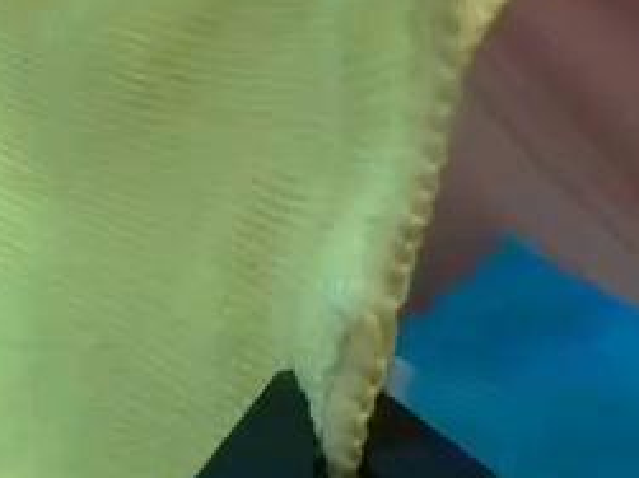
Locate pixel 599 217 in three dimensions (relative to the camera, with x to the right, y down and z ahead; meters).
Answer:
(0.065, -0.005, 0.201)

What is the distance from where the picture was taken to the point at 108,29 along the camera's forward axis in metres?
0.174

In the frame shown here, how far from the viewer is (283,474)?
0.075 meters

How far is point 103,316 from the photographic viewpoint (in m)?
0.176

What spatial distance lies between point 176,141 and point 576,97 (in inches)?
3.66

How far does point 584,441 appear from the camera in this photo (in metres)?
0.194

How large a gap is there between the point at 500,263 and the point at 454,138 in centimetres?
3.1

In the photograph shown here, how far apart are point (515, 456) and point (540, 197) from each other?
0.199ft

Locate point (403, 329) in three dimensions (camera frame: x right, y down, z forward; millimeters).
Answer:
(19, 21, 196)

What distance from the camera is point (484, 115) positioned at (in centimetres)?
19.6

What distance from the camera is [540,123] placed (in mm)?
197

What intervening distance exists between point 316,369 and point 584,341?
117 millimetres

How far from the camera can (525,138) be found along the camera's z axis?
0.197 metres

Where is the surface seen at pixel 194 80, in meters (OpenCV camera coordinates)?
(-0.027, -0.033, 0.174)

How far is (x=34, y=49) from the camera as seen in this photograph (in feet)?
0.572

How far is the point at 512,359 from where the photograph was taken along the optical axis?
0.637 ft

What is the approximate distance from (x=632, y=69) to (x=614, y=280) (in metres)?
0.049

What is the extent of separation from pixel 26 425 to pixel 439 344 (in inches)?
3.77

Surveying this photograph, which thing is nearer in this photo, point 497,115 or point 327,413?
point 327,413

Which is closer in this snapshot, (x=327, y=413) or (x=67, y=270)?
(x=327, y=413)
